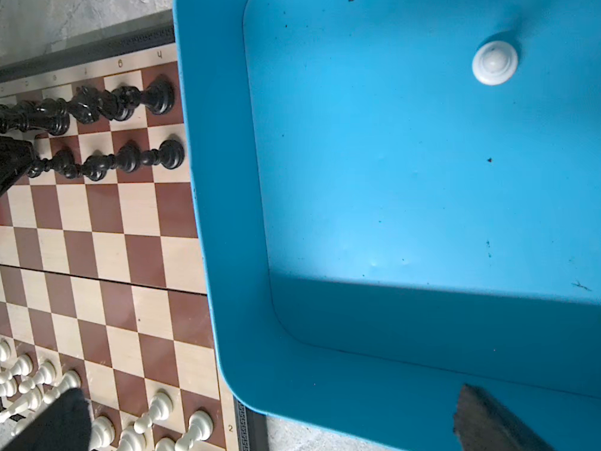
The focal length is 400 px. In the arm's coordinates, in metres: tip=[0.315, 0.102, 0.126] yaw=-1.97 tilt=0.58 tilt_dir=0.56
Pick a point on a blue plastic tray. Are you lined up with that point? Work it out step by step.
Blue plastic tray: pixel (221, 106)
Going straight down, the gripper lands at: (380, 258)
Error right in the image: about -0.070 m
Error up in the image: about 0.067 m
Image right, in the arm's axes = (cos(yaw), sin(yaw)) = (cos(-1.97), sin(-1.97)) = (-0.389, -0.921)
Image up, in the arm's axes = (-sin(yaw), cos(yaw)) = (0.921, -0.389)
Move = error right * image right + error up * image up = -0.070 * (-0.389, -0.921) + 0.067 * (0.921, -0.389) = (0.089, 0.038) m
Target = tip + move = (0.315, 0.102) + (0.089, 0.038) = (0.404, 0.140) m
Distance to move = sqrt(0.089^2 + 0.038^2) = 0.097 m
Lined up (within 0.02 m)? 0.097 >= 0.02, so no
